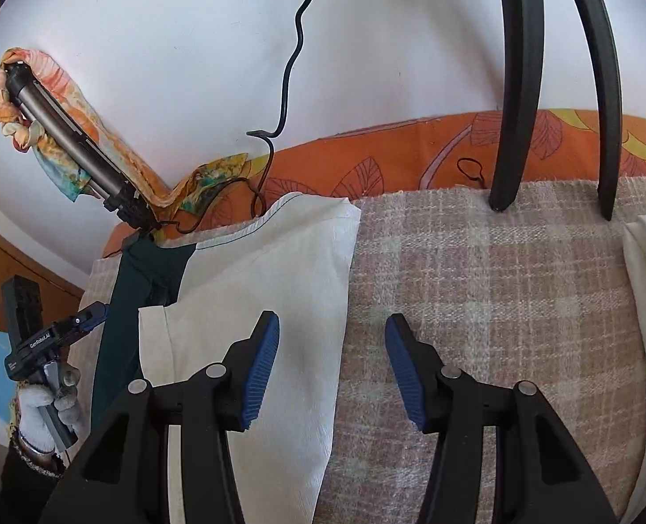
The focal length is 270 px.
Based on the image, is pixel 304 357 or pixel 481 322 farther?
pixel 304 357

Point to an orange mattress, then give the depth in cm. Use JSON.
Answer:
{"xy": [392, 166], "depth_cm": 17.1}

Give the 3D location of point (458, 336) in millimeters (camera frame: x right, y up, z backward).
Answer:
(58, -32, -103)

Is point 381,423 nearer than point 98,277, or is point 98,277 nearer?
point 381,423

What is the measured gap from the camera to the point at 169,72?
0.160m

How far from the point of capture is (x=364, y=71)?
155 millimetres

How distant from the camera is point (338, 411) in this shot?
0.112 meters

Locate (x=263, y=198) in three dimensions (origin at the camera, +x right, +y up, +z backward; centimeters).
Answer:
(-4.7, 5.0, -21.0)

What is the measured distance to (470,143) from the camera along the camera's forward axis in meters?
0.151

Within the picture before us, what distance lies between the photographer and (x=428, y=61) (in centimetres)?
13.6

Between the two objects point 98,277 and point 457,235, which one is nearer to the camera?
point 457,235

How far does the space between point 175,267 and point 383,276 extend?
182 mm

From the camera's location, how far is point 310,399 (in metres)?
0.117

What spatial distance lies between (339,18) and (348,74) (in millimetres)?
45

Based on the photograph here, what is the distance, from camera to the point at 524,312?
0.302 ft

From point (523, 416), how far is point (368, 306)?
8.8 cm

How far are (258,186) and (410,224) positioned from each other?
14.0 centimetres

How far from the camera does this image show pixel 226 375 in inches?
2.98
